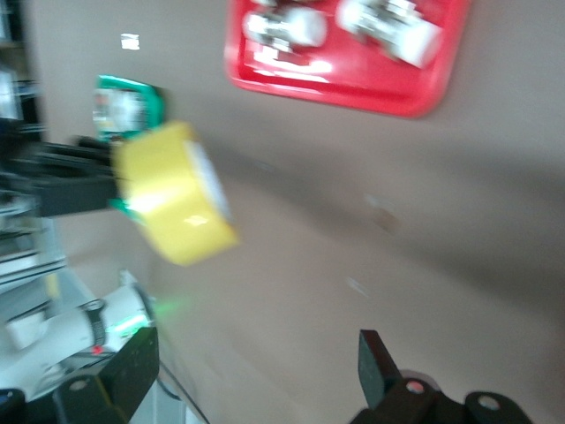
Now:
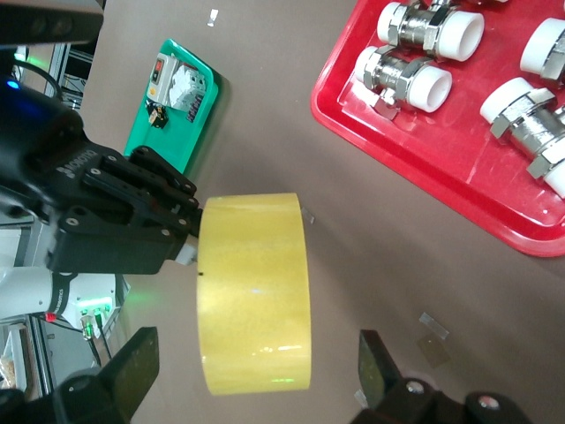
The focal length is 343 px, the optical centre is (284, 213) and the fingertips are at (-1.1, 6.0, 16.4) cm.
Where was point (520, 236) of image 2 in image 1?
[403, 107]
